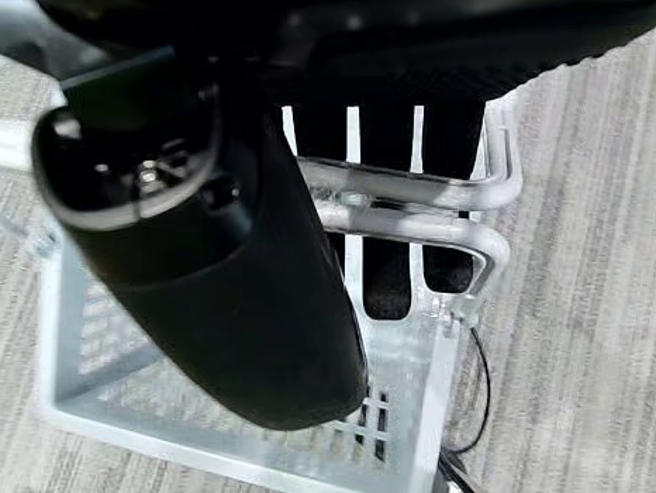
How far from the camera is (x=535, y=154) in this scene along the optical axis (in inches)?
25.23

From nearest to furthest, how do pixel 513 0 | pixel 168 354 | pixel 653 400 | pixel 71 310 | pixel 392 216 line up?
pixel 513 0 → pixel 168 354 → pixel 392 216 → pixel 71 310 → pixel 653 400

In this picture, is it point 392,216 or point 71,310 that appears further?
point 71,310

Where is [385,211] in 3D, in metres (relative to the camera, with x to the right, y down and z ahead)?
(0.015, -0.009, 0.110)

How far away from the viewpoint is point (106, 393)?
12.95 inches

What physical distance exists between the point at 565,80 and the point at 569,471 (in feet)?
1.901

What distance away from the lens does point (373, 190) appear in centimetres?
11.0

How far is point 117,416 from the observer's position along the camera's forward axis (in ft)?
1.012

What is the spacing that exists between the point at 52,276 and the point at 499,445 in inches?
22.30

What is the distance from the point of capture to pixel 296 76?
64 mm

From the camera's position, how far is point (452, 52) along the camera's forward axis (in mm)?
59

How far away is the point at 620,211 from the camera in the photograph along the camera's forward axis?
61.1 cm

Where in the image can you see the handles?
[428,190]

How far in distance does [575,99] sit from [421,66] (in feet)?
2.389

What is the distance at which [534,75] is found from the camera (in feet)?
0.229

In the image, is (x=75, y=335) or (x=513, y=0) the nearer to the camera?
(x=513, y=0)

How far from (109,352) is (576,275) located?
59.6cm

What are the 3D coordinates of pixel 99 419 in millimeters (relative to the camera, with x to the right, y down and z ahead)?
(-154, 117, 302)
